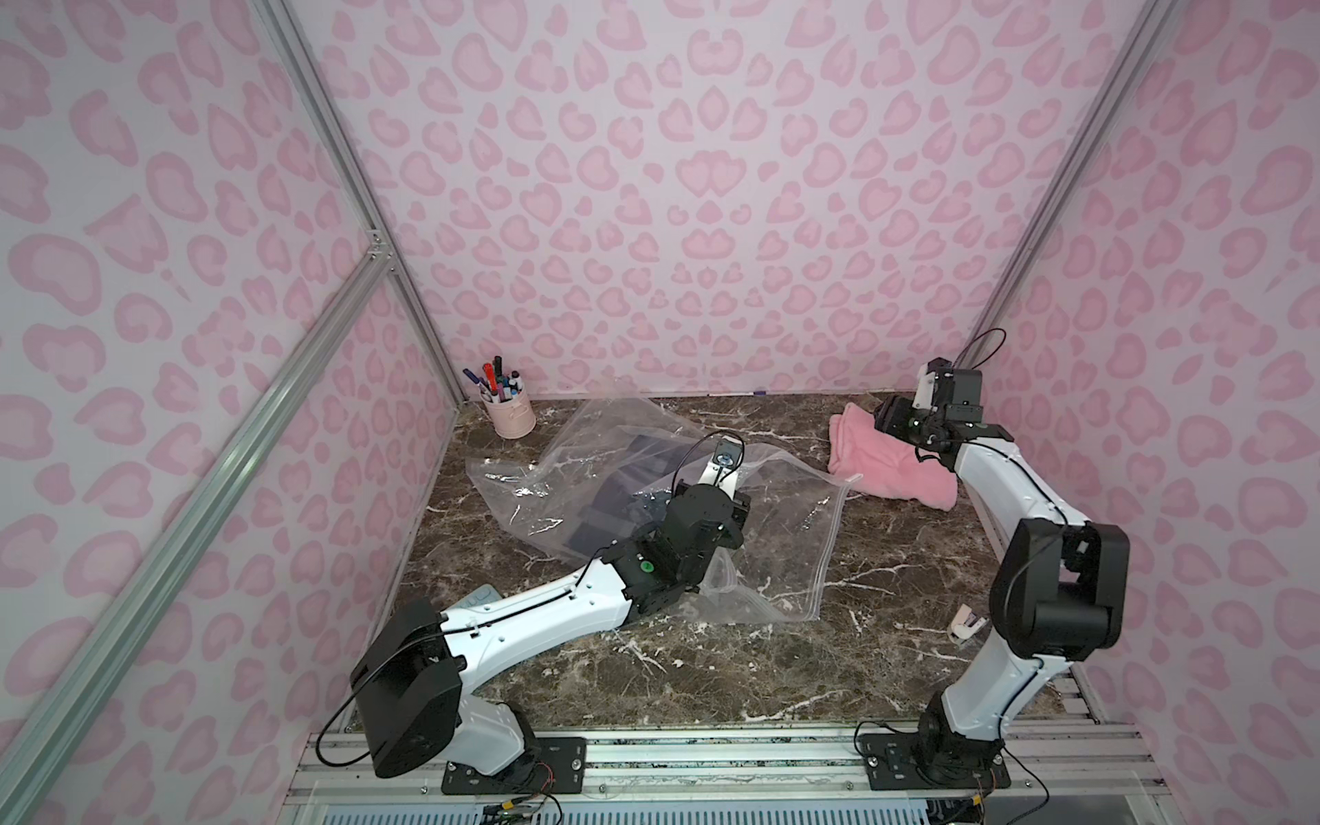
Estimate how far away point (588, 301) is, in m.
1.08
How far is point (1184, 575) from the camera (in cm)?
71.9
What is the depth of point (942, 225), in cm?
95.5
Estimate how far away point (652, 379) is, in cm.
123.9
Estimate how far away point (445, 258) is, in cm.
100.1
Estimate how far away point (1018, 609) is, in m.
0.50
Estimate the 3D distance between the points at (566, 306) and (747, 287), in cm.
38.2
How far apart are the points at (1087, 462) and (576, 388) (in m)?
1.04
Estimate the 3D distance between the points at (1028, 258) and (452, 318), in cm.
115.2
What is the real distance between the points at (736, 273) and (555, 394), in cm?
53.1
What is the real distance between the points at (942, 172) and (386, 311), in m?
1.05
